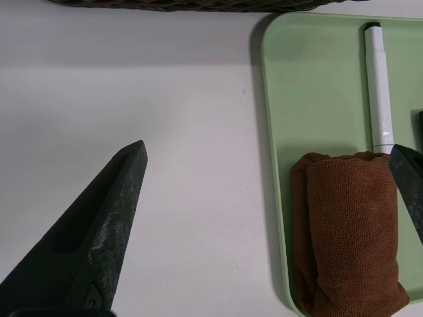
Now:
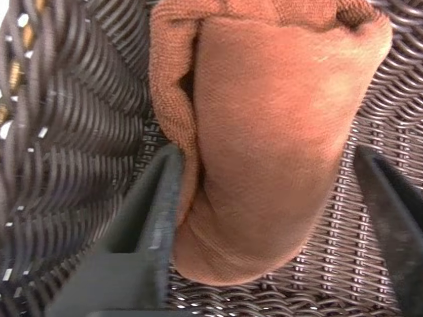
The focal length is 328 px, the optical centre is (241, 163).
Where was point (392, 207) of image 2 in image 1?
on the gripper
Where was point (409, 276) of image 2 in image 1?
on the gripper
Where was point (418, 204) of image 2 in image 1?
on the gripper
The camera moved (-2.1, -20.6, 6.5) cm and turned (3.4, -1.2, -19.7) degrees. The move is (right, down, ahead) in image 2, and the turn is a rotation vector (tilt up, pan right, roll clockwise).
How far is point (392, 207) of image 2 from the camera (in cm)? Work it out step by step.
Match in image 1: it moves with the camera, so can't triangulate
Depth by eye ≈ 10.3 cm
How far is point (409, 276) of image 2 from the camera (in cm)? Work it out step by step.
Match in image 1: it moves with the camera, so can't triangulate
Depth by eye ≈ 9.0 cm
